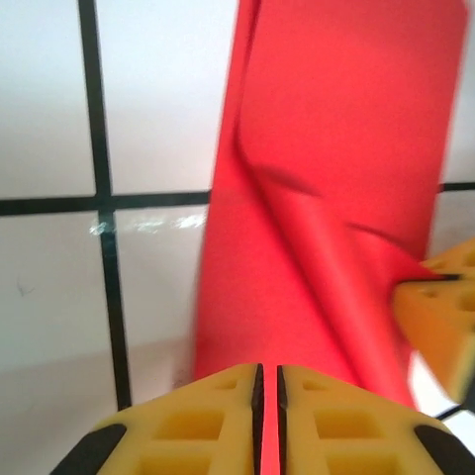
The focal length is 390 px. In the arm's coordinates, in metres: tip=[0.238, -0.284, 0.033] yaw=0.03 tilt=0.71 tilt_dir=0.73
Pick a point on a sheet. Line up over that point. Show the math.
Sheet: at (346, 130)
Going straight down, the gripper lands at: (225, 355)
Error right in the image ≈ 0.046 m
Error up in the image ≈ 0.071 m
Image right, in the arm's axes = (cos(yaw), sin(yaw)) = (cos(0.03), sin(0.03)) = (1.000, 0.030)
Image up, in the arm's axes = (-sin(yaw), cos(yaw)) = (-0.030, 1.000)
Move = error right × image right + error up × image up = 0.046 × (1.000, 0.030) + 0.071 × (-0.030, 1.000) = (0.044, 0.072) m
Target = tip + move = (0.238, -0.284) + (0.044, 0.072) = (0.282, -0.212) m
Length of the move = √(0.044² + 0.072²) = 0.084 m
Already lined up (within 0.02 m)? 0.084 ≥ 0.02, so no
